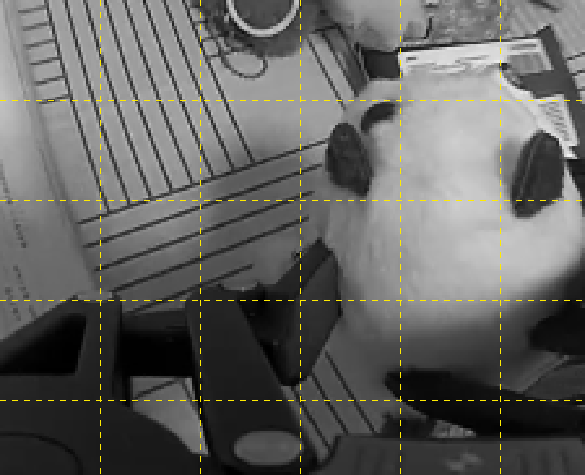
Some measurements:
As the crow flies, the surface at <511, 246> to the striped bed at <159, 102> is 21 cm.
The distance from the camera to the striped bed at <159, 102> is 30 cm.
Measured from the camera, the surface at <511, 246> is 13 cm away.
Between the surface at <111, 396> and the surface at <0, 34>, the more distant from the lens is the surface at <0, 34>.
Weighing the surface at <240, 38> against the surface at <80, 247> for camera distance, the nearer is the surface at <80, 247>.
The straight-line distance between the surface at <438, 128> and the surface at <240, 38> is 20 cm.
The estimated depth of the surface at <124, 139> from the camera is 29 cm.
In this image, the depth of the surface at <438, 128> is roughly 13 cm.
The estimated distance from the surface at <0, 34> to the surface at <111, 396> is 26 cm.
